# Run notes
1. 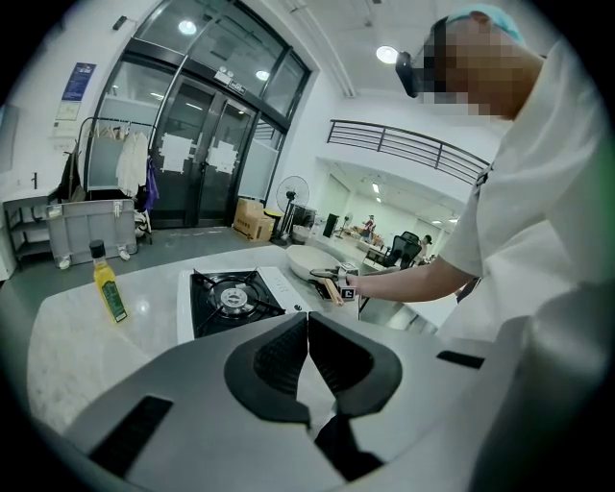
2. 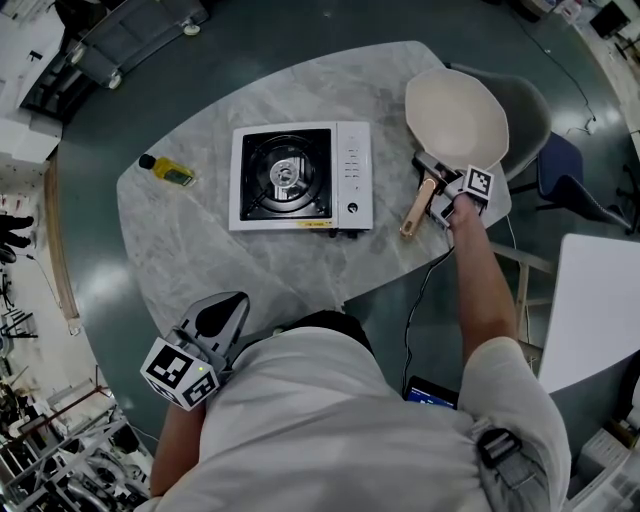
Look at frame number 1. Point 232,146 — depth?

7.2 feet.

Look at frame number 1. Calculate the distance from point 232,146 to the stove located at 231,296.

9.7 feet.

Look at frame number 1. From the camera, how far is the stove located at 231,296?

1.1 feet.

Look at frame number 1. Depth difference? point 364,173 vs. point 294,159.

2.5 feet.

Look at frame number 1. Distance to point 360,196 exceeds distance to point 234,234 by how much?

9.7 feet.

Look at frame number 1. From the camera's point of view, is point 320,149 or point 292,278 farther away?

Point 320,149.

